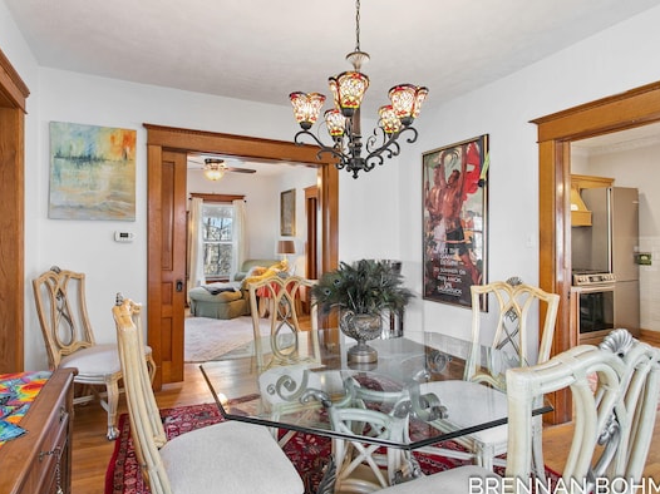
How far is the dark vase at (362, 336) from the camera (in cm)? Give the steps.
Edge pixels: (360, 313), (360, 364)
True span: about 26.7 cm
Apparent span = 364 - 313 = 51 px
Focal length: about 410 px
Depth = focal length * true span / apparent span = 410 * 26.7 / 51 = 214.6 cm
